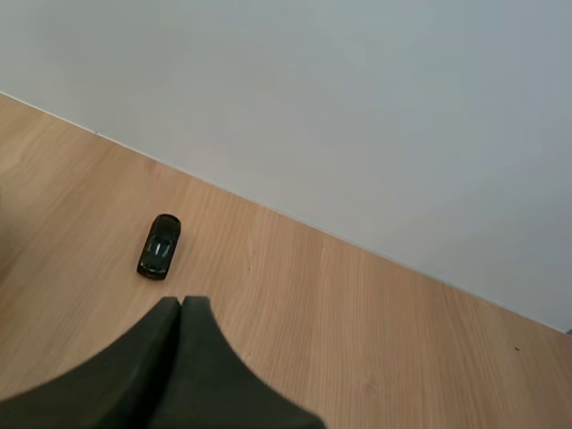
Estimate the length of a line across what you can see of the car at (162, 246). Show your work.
Actual size ≈ 2.7 cm
Opposite edges: (146, 241), (174, 251)
Size in the image = sqrt((174 - 146)^2 + (251 - 241)^2) = 30 px
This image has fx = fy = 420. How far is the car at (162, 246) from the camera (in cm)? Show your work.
Depth = focal length * actual size / size in the image = 420 * 2.7 / 30 = 37.8 cm
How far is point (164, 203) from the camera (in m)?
0.44
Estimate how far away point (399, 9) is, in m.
0.32
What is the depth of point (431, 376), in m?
0.39
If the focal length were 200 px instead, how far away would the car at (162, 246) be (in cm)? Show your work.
Depth = focal length * actual size / size in the image = 200 * 2.7 / 30 = 18.0 cm
